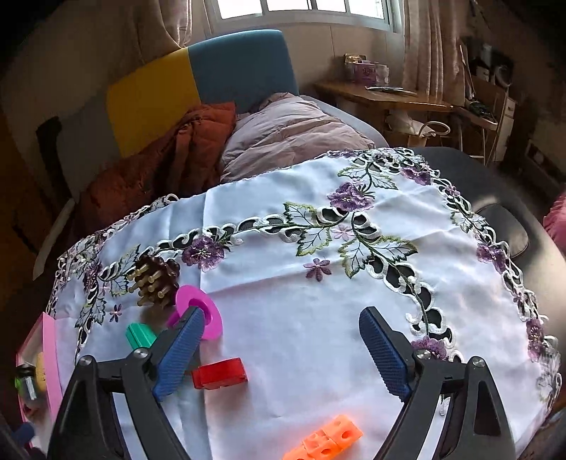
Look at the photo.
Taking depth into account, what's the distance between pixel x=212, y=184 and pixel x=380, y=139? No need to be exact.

The segment joining pixel x=212, y=184 and pixel x=380, y=139 has a length of 44 cm.

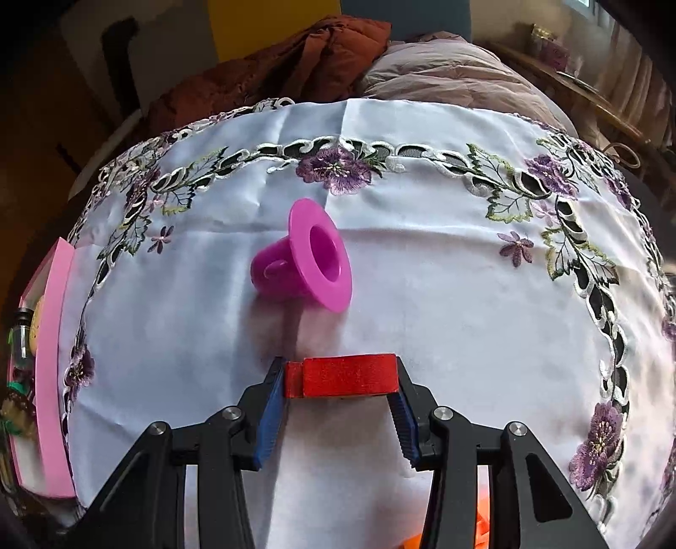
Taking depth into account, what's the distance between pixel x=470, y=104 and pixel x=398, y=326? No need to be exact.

The segment joining pixel x=470, y=104 and pixel x=398, y=326 has a length of 36 cm.

